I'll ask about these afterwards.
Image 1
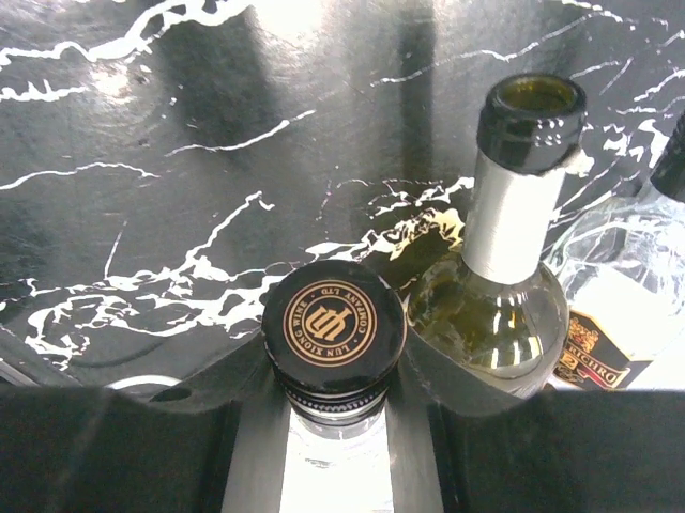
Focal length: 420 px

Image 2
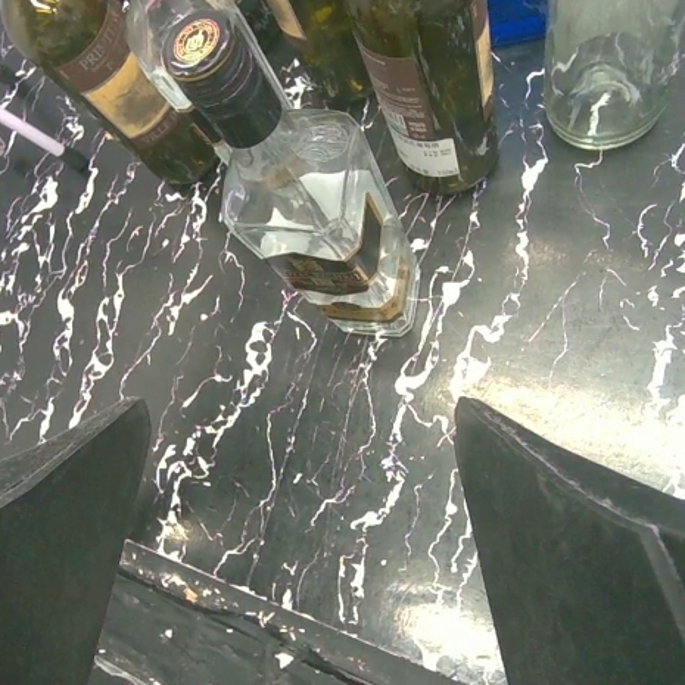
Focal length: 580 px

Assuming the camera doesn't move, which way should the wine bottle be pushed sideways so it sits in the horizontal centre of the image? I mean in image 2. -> Right.
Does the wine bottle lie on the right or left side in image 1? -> Right.
